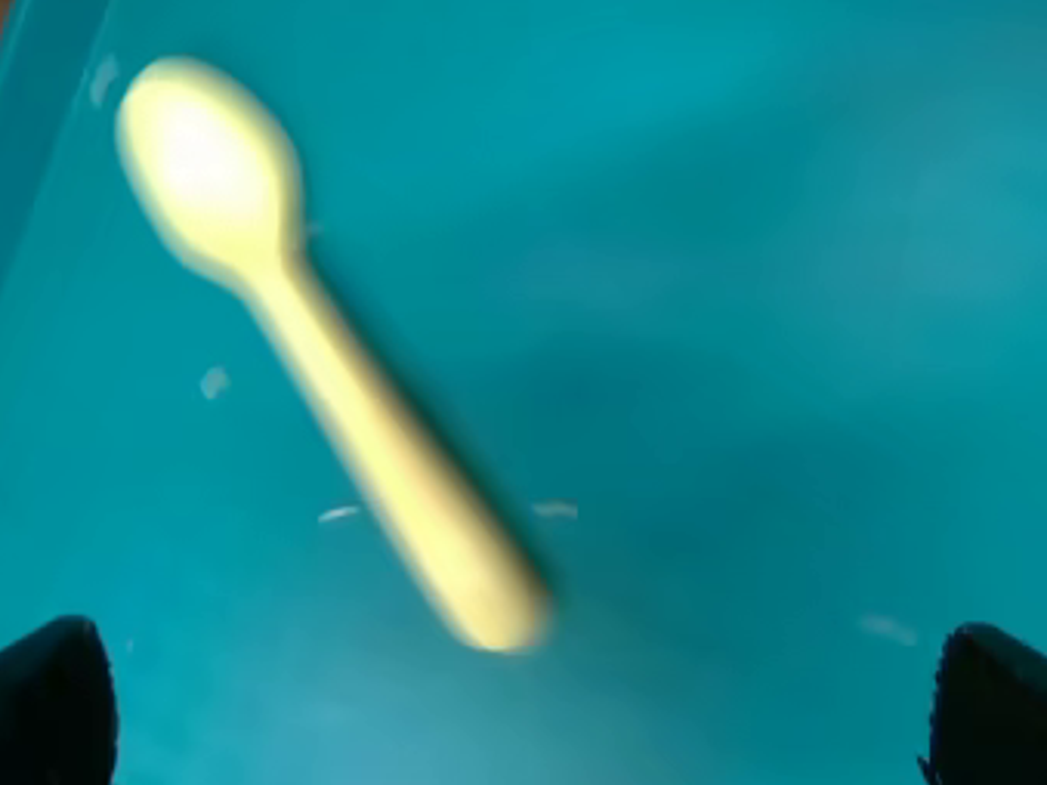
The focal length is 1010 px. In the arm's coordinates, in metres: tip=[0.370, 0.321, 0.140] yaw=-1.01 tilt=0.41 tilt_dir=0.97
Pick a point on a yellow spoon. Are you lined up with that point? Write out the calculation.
Yellow spoon: at (208, 156)
Spot straight below the gripper: (627, 429)
Gap right in the image ~ -0.101 m
Gap up in the image ~ 0.063 m
Image right, in the arm's axes = (cos(yaw), sin(yaw)) = (cos(-1.01), sin(-1.01)) = (0.532, -0.847)
Image up, in the arm's axes = (-sin(yaw), cos(yaw)) = (0.847, 0.532)
Move = gap right * image right + gap up * image up = -0.101 * (0.532, -0.847) + 0.063 * (0.847, 0.532) = (0.000, 0.119) m
New position = tip + move = (0.370, 0.321) + (0.000, 0.119) = (0.370, 0.440) m
Length of the move = sqrt(0.000**2 + 0.119**2) = 0.119 m
Lined up (within 0.02 m)? 0.119 >= 0.02, so no
